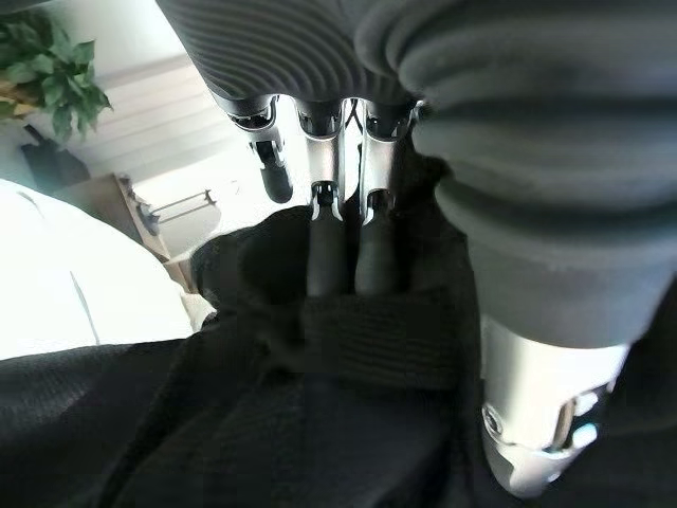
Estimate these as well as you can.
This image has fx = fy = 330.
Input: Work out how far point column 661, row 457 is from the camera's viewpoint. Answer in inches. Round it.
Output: Maybe 3in.
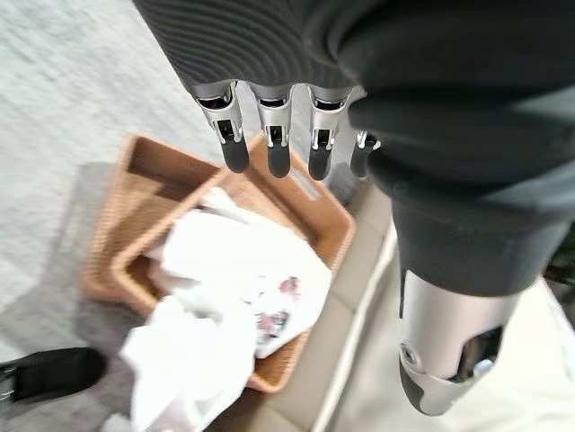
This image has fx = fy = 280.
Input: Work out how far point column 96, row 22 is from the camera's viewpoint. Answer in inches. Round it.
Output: Maybe 24in.
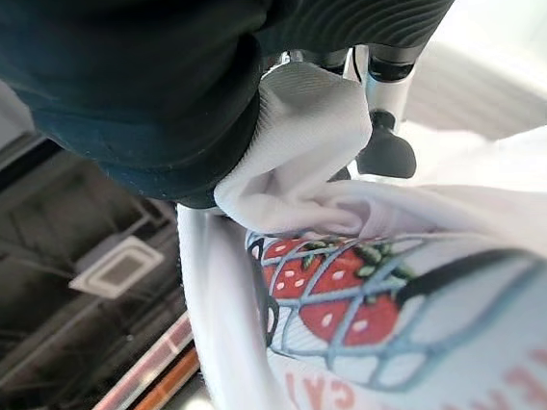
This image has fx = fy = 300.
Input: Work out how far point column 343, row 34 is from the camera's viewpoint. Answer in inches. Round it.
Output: Maybe 4in.
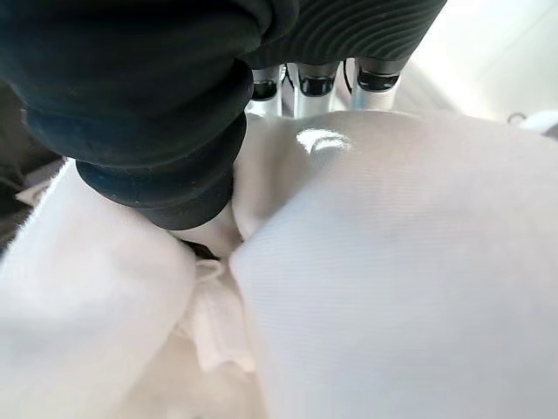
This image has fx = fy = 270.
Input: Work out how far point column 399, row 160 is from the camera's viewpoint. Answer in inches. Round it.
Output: Maybe 3in.
